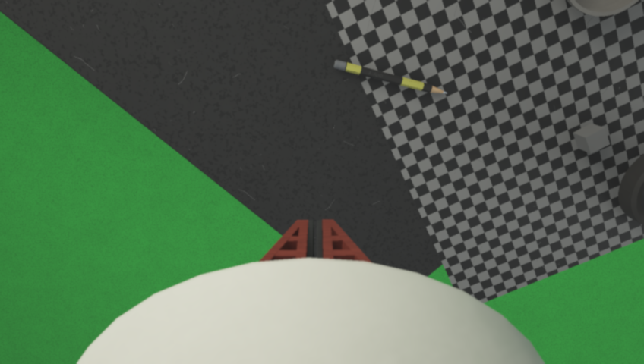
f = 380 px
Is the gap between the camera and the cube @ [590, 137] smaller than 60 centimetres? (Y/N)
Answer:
Y
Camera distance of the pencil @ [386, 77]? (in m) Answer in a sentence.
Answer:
The pencil @ [386, 77] is at a depth of 0.336 metres.
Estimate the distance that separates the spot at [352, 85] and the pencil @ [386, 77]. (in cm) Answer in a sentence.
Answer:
Measured in 3D, the distance from the spot at [352, 85] to the pencil @ [386, 77] is 3.1 centimetres.
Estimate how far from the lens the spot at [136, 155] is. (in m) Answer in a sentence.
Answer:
In this image, the depth of the spot at [136, 155] is roughly 0.996 metres.
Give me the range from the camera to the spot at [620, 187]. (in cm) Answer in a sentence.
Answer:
Relative to the camera, the spot at [620, 187] sits at a depth of 39.0 centimetres.
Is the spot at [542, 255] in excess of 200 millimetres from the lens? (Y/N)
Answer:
Y
